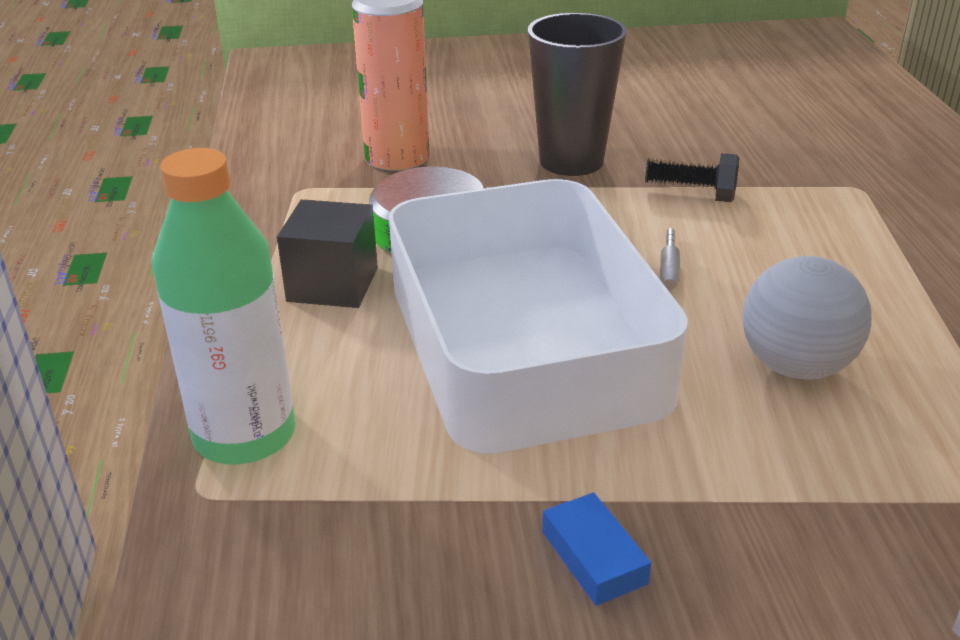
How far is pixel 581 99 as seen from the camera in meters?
0.784

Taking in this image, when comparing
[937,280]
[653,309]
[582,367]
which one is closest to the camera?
[582,367]

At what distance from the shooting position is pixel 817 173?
82.7 centimetres

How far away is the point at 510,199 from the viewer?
2.306ft

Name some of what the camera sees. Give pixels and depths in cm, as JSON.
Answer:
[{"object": "bin", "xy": [532, 308], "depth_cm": 67.1}, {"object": "bottle", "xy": [221, 314], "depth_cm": 50.4}]

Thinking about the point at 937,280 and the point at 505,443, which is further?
the point at 937,280

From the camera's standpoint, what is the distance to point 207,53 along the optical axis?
9.838 feet

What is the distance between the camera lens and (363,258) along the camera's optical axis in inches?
26.74

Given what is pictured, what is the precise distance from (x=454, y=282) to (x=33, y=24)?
9.832 ft

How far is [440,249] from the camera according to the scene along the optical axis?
71.0 centimetres

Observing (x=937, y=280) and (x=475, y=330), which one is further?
(x=937, y=280)

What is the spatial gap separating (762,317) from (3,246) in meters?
1.922

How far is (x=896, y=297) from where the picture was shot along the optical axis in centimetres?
68.2

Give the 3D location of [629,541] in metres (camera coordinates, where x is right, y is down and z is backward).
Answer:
(0.071, 0.105, -0.493)

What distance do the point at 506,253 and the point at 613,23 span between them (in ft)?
0.699

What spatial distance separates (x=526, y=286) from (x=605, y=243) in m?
0.060

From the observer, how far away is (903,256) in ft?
2.372

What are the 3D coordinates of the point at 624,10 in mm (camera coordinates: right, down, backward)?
(153, -328, -1106)
